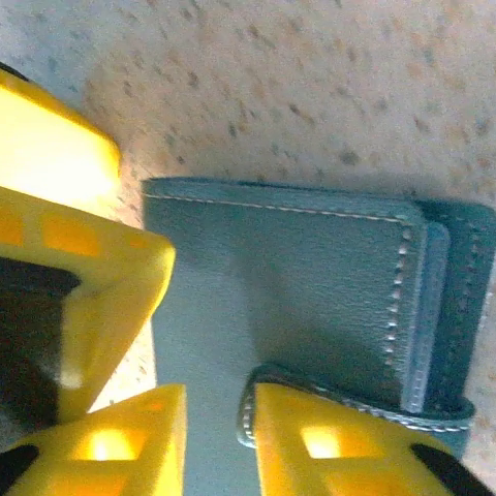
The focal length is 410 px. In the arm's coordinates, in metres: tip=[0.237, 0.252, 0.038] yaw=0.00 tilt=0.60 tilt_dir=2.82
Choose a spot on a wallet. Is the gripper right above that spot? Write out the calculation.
Wallet: at (353, 291)
Spot straight below the gripper: (242, 380)
Offset right in the image ≈ 0.025 m
Offset up in the image ≈ 0.030 m
Image right, in the arm's axes = (cos(yaw), sin(yaw)) = (cos(0.00), sin(0.00)) = (1.000, 0.000)
Image up, in the arm's axes = (-sin(yaw), cos(yaw)) = (0.000, 1.000)
Move = offset right · image right + offset up · image up = 0.025 · (1.000, 0.000) + 0.030 · (0.000, 1.000) = (0.025, 0.030) m
Goal = tip + move = (0.237, 0.252) + (0.025, 0.030) = (0.262, 0.282) m
Distance to move = √(0.025² + 0.030²) = 0.039 m
Lined up (within 0.02 m)? 0.039 ≥ 0.02, so no
